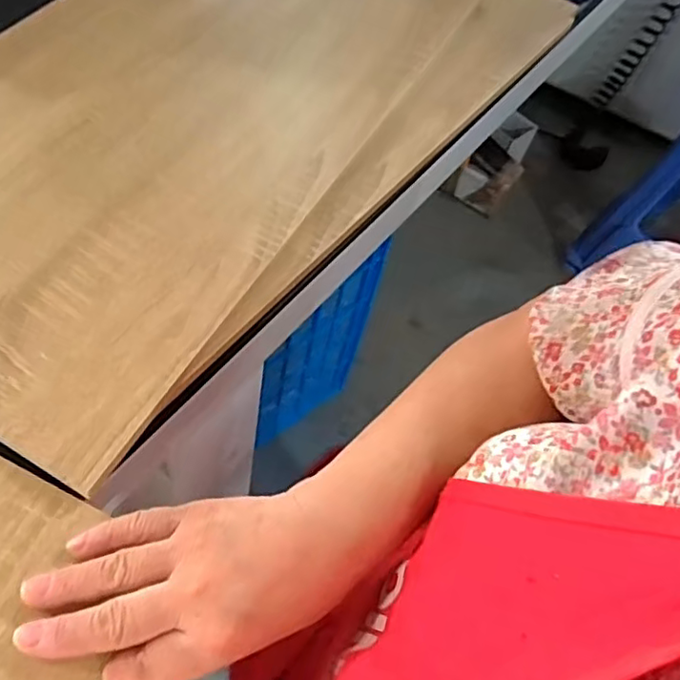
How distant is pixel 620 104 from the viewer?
7.159ft

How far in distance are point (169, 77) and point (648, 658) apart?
525mm

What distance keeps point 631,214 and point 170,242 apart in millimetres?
1471

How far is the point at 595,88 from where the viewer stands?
2279 mm

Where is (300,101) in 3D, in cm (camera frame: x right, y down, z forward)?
(-3.7, -21.0, 53.9)

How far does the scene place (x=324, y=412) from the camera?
1.488 m

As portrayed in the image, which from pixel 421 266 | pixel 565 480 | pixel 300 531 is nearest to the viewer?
pixel 565 480

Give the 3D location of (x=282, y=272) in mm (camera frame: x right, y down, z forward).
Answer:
(-43, -49, 439)

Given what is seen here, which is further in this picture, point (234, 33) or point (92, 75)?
point (234, 33)

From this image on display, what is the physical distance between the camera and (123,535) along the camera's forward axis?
0.997 feet

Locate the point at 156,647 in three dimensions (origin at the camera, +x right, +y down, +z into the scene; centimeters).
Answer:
(-8.6, 14.2, 27.6)

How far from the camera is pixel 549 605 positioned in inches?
8.68

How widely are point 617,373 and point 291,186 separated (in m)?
0.276

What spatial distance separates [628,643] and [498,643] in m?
0.048

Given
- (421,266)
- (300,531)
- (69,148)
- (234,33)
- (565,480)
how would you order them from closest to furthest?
(565,480) → (300,531) → (69,148) → (234,33) → (421,266)

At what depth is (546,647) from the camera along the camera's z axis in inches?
8.31

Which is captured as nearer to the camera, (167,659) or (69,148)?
(167,659)

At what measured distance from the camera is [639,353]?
0.284 metres

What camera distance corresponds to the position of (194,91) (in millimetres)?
522

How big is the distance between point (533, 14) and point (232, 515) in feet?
2.285

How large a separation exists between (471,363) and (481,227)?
66.05 inches

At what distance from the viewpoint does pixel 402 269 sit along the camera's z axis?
1.889m
